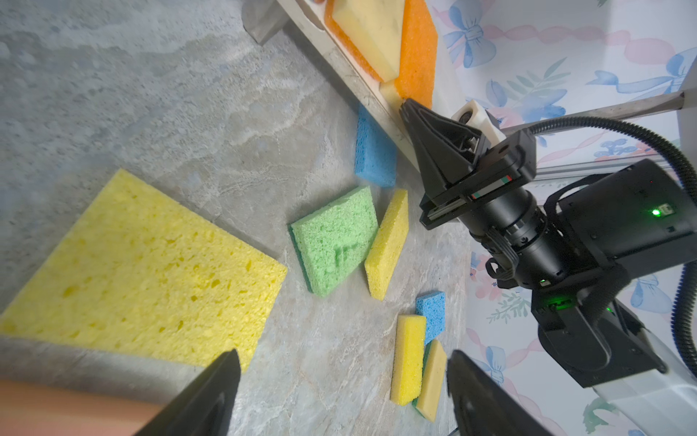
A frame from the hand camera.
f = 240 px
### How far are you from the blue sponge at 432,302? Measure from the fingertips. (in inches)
16.4 inches

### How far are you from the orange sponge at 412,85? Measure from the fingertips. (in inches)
8.9 inches

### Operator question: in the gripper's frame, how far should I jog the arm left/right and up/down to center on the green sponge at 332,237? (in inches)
0.3 inches left, then 1.2 inches down

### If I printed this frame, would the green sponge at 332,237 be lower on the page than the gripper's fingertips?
no

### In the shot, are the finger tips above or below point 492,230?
below

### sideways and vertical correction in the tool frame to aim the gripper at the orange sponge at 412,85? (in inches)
2.7 inches right, then 3.7 inches up

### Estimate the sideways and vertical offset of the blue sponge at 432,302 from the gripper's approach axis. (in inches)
6.9 inches right, then 9.6 inches down

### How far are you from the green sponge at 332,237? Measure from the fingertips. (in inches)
5.9 inches

